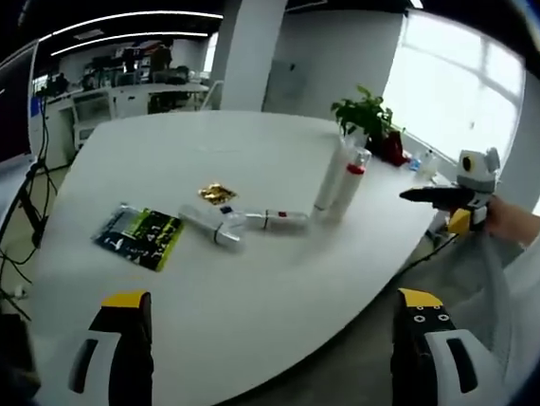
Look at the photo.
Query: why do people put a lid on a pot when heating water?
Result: it keeps the heat in so the water boils faster.
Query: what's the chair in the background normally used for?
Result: sitting on
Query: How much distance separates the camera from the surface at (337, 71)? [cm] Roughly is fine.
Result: 238cm
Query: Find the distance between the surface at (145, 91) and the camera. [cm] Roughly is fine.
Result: 175cm
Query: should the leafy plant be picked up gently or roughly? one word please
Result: gently
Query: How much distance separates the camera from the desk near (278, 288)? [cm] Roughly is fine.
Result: 28cm
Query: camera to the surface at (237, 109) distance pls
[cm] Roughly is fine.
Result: 286cm
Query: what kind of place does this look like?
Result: it looks like an office or lab with a big window.
